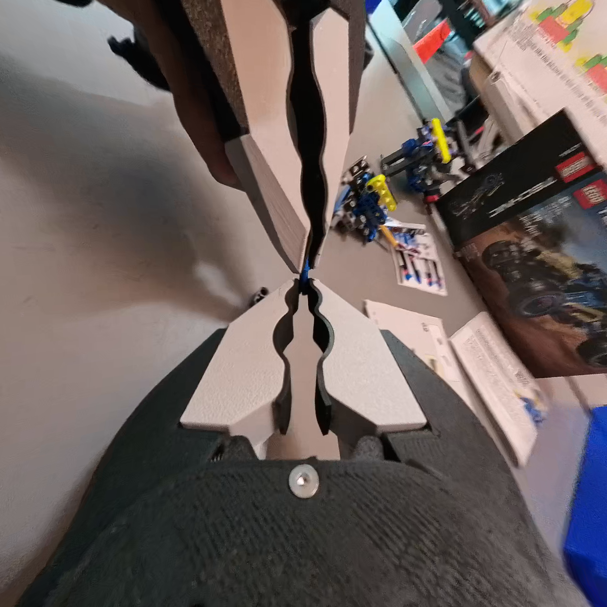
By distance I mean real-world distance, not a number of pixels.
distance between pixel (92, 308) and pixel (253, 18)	0.136 m
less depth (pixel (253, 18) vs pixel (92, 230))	pixel (253, 18)
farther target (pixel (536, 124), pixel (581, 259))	pixel (536, 124)
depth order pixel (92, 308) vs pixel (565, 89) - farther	pixel (565, 89)
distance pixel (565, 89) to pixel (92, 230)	0.509 m
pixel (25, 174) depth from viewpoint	0.130 m
